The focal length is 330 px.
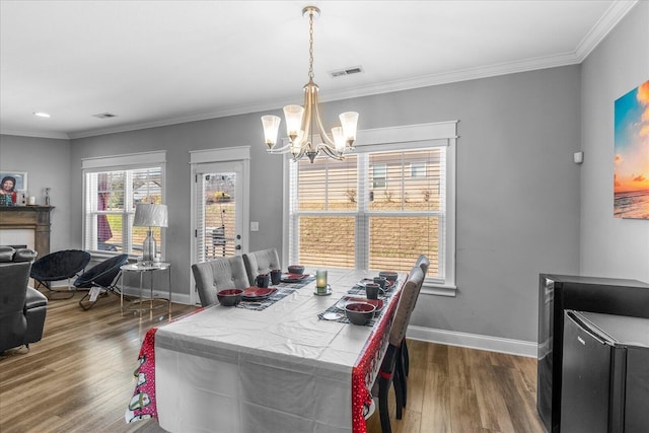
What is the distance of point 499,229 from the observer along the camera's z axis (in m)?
3.18

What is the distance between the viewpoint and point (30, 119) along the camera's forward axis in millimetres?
4988

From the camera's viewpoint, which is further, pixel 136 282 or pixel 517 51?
pixel 136 282

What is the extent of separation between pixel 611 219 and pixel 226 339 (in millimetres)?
2776

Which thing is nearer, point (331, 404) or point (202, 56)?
point (331, 404)

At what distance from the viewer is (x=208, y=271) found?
2.29 m

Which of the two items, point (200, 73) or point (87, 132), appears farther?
point (87, 132)

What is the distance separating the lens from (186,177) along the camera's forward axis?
188 inches

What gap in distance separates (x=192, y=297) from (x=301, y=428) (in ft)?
12.6

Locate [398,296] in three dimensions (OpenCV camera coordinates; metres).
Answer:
(0.50, 0.55, 2.23)

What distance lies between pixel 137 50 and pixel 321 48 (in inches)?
64.0

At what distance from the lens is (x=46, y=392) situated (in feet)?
7.84

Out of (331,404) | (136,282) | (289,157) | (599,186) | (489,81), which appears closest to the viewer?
(331,404)

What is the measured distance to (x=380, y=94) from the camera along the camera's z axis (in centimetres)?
363

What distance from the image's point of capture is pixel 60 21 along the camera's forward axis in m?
2.45

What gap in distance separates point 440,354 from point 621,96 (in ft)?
8.19

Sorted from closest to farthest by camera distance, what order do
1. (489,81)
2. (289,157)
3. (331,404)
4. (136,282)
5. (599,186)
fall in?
(331,404)
(599,186)
(489,81)
(289,157)
(136,282)

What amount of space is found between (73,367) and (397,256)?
3.16 meters

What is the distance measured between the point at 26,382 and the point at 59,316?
195cm

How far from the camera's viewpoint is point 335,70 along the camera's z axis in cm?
326

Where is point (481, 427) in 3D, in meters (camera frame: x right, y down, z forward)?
(0.99, 1.33, 2.06)

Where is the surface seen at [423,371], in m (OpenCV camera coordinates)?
(0.84, 1.32, 2.78)

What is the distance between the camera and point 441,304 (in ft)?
11.1
